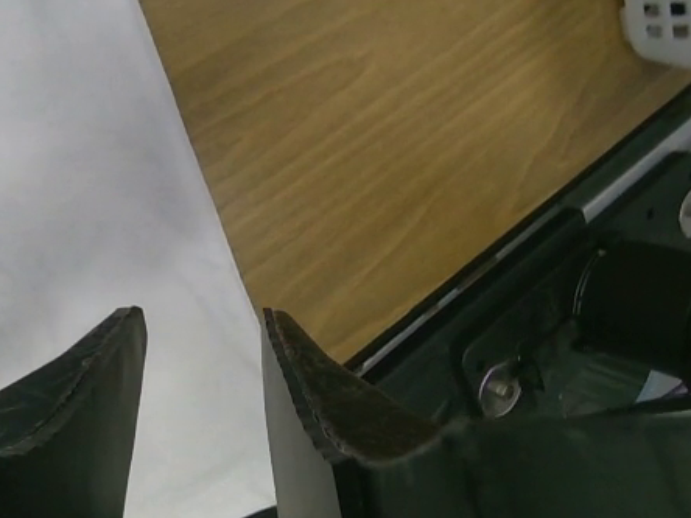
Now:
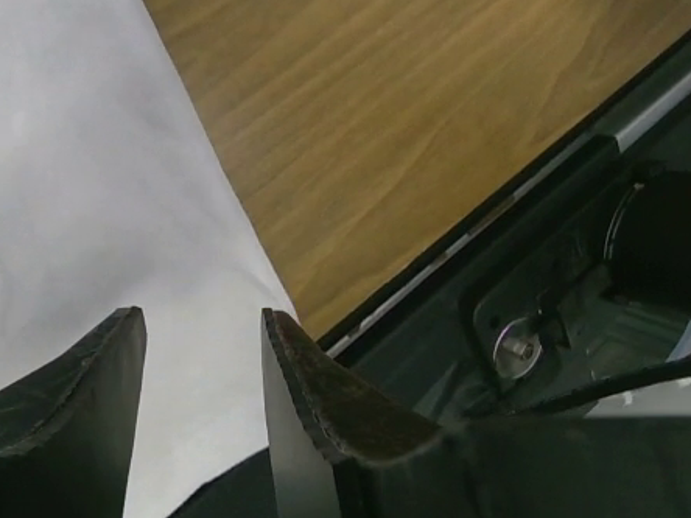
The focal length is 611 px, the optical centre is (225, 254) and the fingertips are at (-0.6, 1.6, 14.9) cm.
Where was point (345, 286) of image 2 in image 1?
[354, 329]
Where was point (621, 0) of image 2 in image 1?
[584, 98]
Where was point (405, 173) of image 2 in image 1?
[407, 234]
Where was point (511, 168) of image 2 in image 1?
[494, 233]
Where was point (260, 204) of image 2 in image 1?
[288, 256]
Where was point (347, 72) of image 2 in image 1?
[362, 149]
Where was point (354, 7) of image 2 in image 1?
[369, 97]
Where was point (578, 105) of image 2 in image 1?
[550, 181]
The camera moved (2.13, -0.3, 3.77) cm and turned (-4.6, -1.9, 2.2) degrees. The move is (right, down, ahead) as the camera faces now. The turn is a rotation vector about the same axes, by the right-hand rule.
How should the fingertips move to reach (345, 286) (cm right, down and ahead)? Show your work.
Match in image 1: (354, 329)
Lens distortion: small
Without the rotation = (354, 329) rotated by (4.6, 1.9, -2.2) degrees = (376, 275)
Disparity in x = 376 − 345 = 31 px
Pixels from centre = 376 − 225 = 151 px
Depth = (focal length × move right − pixels from centre × move ahead) ÷ disparity = (611 × 2.13 − 151 × 3.77) ÷ 31 = (1301.43 − 569.27) ÷ 31 = 732.16 ÷ 31 = 23.6 cm
Right of the camera = (x − centre x) × depth ÷ focal length = (345 − 225) × 23.6 ÷ 611 = 4.6 cm
Down from the camera = (y − centre y) × depth ÷ focal length = (286 − 254) × 23.6 ÷ 611 = 1.2 cm
From the fingertips = (right, down, depth) − fingertips = (4.6, 1.2, 23.6) − (-0.6, 1.6, 14.9) = (5.2, -0.4, 8.7) cm
Would closing now pinch that exact spot? no
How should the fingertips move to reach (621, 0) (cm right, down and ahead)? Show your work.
Match in image 1: (584, 98)
Lens distortion: small
Without the rotation = (584, 98) rotated by (4.6, 1.9, -2.2) degrees = (614, 26)
Disparity in y = 26 − 0 = 26 px
Pixels from centre = 26 − 254 = -228 px
Depth = (focal length × move down − pixels from centre × move ahead) ÷ disparity = (611 × (-0.3) − (-228) × 3.77) ÷ 26 = (-183.3 − (-859.56)) ÷ 26 = 676.26 ÷ 26 = 26.0 cm
Right of the camera ≈ 17.1 cm
Down from the camera ≈ -11.0 cm
From the fingertips = (right, down, depth) − fingertips = (17.1, -11.0, 26.0) − (-0.6, 1.6, 14.9) = (17.7, -12.6, 11.1) cm
Would closing now pinch that exact spot? no
